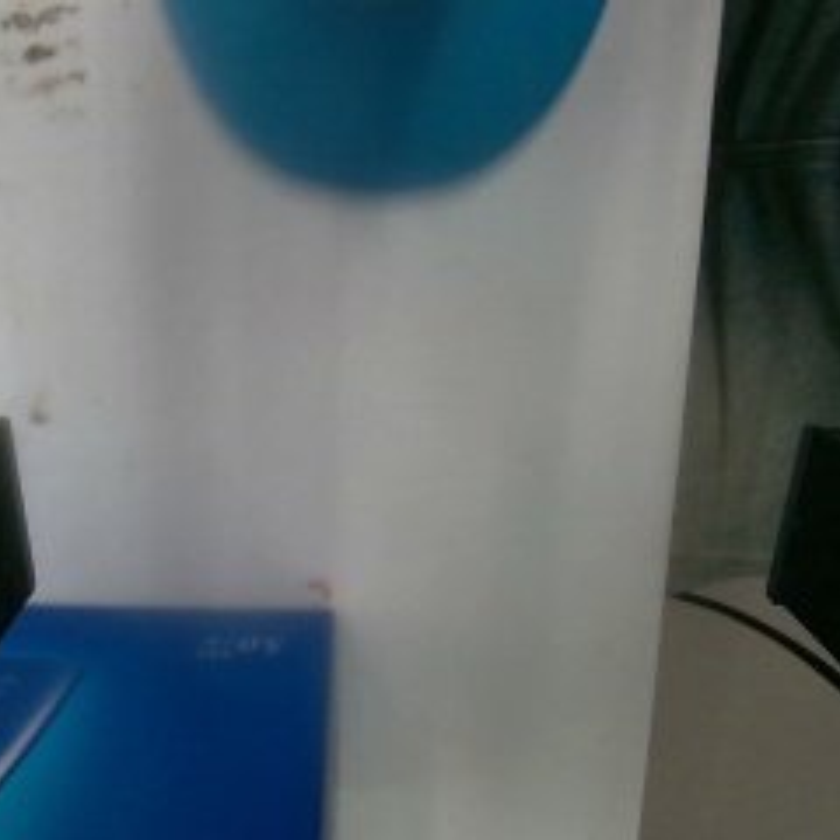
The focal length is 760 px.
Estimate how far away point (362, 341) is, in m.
0.30
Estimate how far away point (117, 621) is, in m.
0.32
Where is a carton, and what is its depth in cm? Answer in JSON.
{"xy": [159, 719], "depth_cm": 25.6}
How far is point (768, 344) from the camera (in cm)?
39.6
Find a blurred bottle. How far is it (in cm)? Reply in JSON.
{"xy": [386, 85], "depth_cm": 27.0}
